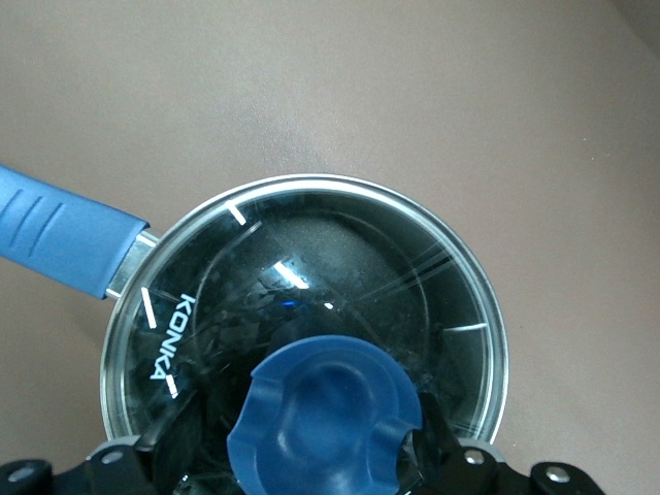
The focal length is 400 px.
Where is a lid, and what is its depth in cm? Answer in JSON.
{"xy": [285, 260], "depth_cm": 18.9}
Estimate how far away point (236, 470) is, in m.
0.121
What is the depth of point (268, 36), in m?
0.242
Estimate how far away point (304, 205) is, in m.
0.178
